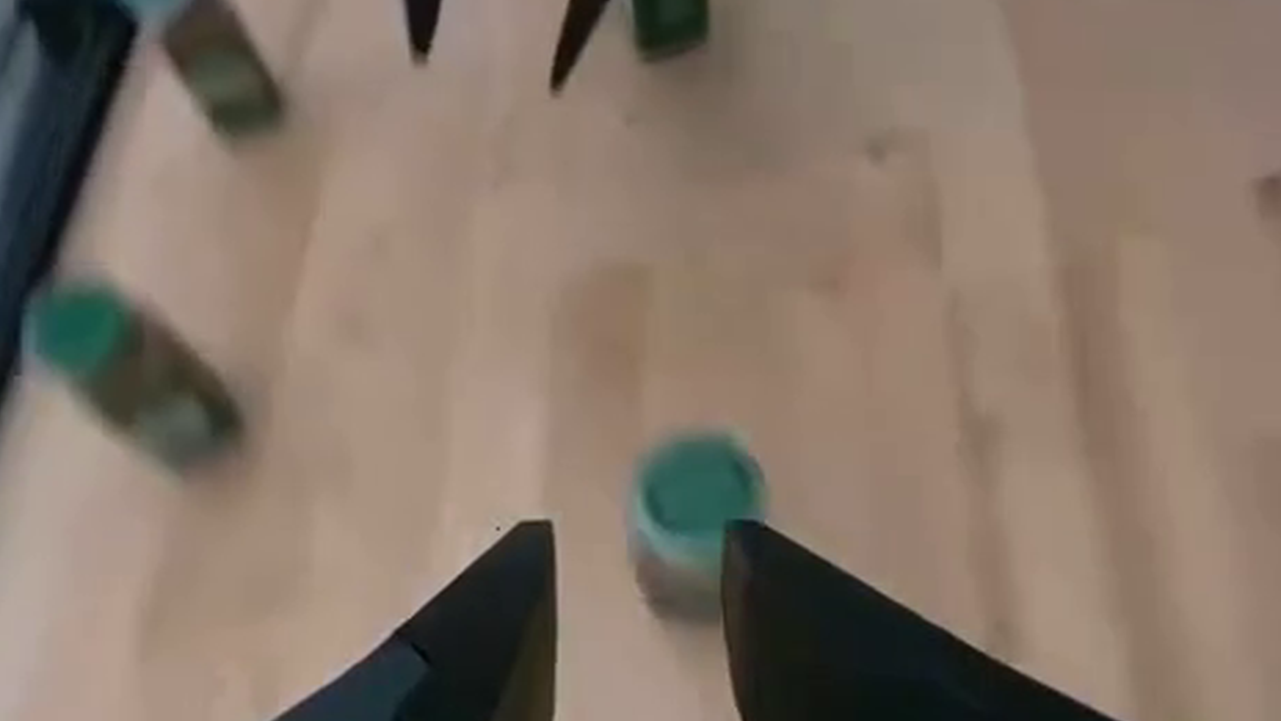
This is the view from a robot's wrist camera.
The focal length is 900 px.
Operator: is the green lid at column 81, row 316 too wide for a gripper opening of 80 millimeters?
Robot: no
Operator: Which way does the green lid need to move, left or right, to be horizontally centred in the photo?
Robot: right
